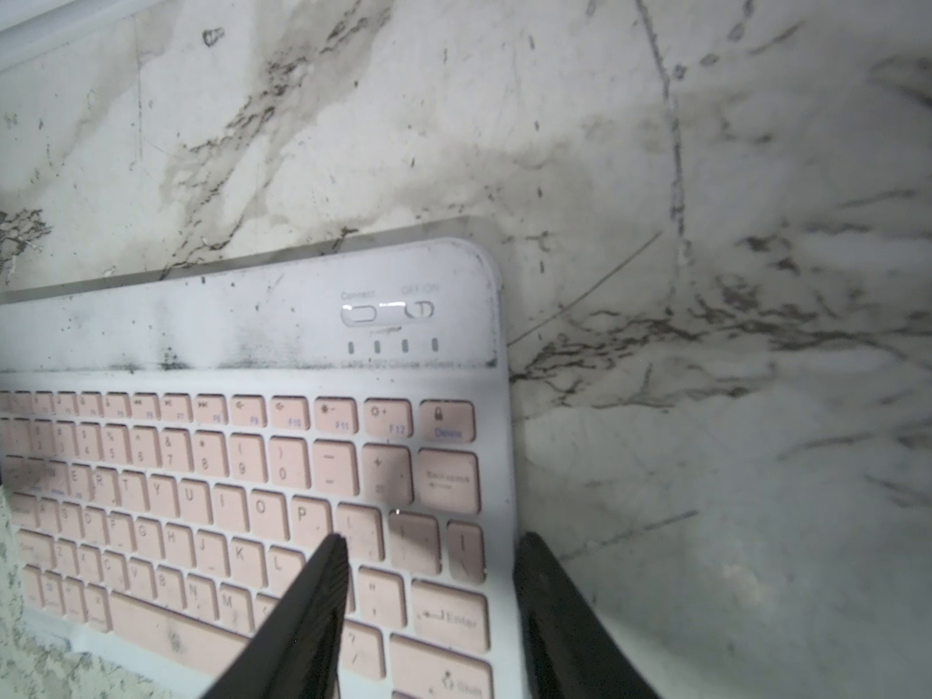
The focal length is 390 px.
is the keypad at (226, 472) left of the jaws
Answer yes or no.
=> Yes
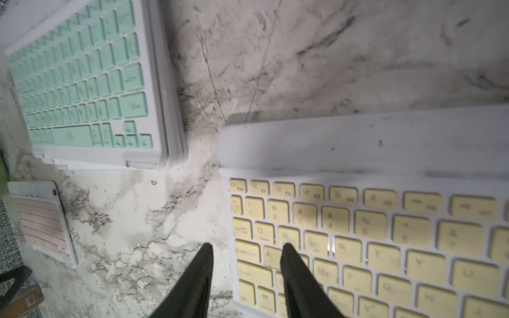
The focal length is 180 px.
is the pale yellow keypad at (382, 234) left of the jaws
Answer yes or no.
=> No
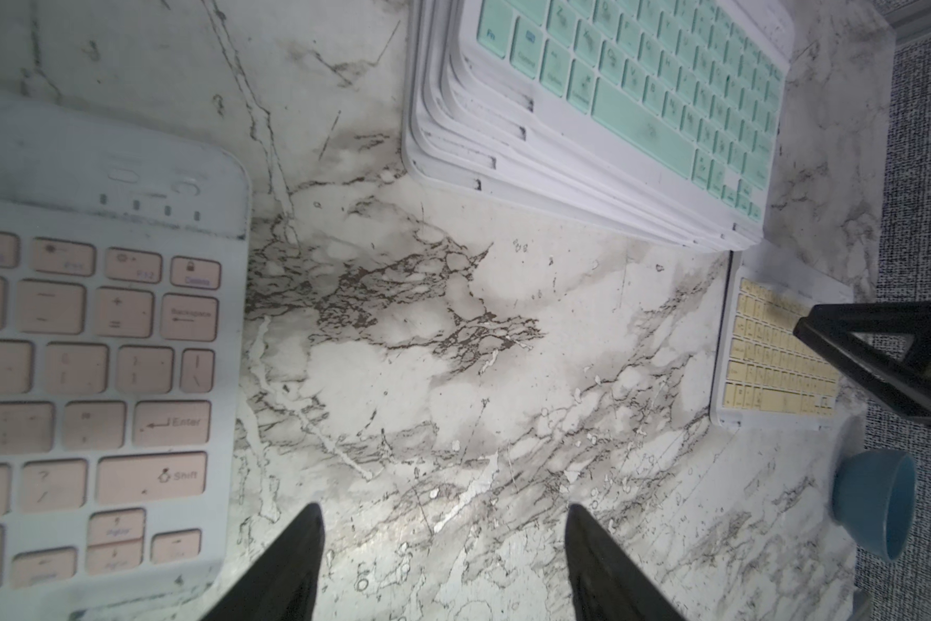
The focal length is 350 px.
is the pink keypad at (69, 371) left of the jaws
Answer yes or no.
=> Yes
